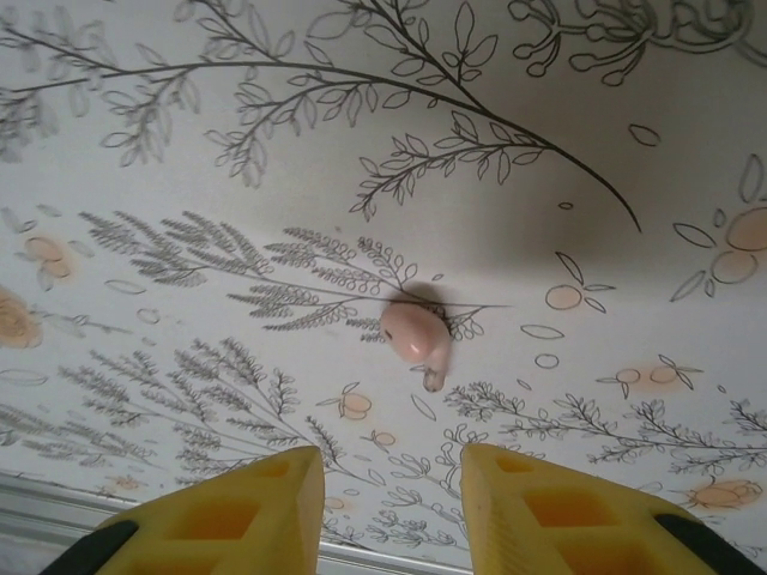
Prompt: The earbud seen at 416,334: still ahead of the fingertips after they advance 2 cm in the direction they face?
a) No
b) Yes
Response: b

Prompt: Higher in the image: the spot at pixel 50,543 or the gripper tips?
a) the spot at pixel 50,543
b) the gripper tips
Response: b

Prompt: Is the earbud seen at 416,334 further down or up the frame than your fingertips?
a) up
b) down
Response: a

